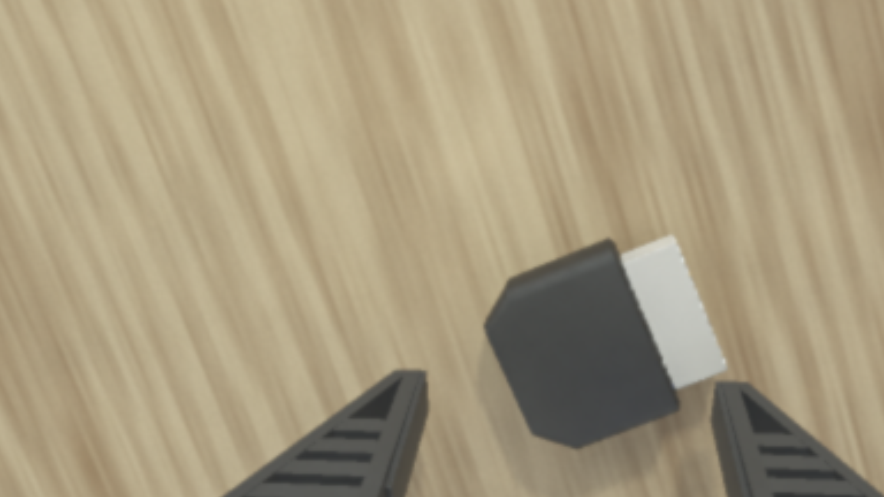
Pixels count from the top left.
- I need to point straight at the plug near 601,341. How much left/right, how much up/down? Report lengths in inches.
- 0.2 inches to the right, 0.4 inches up
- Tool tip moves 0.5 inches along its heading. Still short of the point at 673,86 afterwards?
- Yep
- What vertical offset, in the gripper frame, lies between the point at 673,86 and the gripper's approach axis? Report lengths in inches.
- 1.8 inches up
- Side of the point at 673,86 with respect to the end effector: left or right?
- Right
